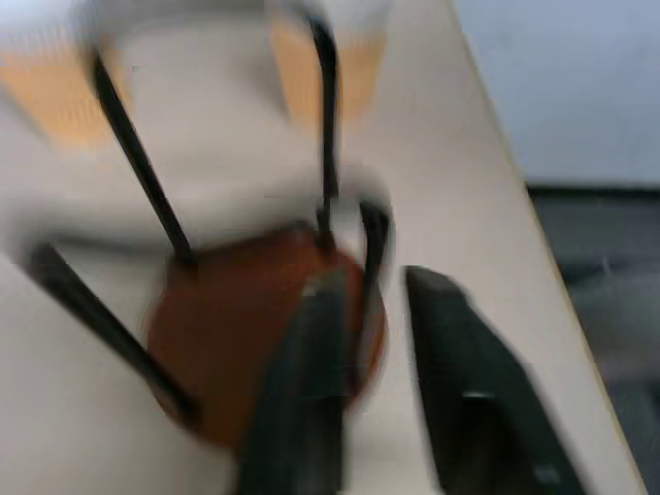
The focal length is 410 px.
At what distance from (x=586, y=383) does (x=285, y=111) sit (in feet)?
0.756

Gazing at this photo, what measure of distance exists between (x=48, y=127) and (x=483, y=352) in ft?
0.878

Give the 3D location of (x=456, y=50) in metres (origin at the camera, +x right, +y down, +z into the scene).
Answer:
(0.102, -0.161, 0.326)

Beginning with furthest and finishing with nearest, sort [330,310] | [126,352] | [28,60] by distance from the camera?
[28,60]
[126,352]
[330,310]

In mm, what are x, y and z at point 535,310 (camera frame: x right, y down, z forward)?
(100, 30, 196)

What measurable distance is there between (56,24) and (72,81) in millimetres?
30

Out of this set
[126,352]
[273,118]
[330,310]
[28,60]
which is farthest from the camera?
[273,118]

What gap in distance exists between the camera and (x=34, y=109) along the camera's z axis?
222 millimetres

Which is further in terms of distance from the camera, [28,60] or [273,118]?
[273,118]

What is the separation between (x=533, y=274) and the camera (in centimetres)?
20.8

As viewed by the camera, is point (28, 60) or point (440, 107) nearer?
point (28, 60)

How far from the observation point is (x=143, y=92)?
0.926ft

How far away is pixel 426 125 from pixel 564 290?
136mm

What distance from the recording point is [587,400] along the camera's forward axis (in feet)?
0.570

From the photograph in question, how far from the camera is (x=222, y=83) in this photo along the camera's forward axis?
0.950 ft

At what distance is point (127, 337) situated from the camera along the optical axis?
0.101 m

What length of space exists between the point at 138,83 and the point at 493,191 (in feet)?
0.828

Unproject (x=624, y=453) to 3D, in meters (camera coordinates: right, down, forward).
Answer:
(0.120, 0.083, 0.163)

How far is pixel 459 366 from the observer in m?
0.064

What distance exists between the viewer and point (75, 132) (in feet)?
0.781

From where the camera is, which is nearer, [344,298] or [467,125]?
[344,298]

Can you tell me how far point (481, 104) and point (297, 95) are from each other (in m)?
0.133

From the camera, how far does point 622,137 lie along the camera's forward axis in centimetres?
92.3
